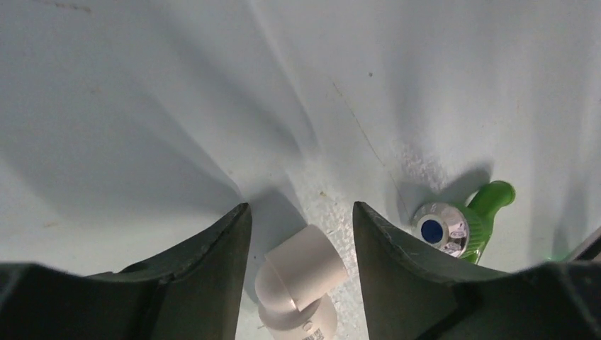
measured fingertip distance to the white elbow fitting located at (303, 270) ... 0.030 m
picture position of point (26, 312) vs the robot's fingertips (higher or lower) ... lower
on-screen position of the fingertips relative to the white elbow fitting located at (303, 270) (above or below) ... above
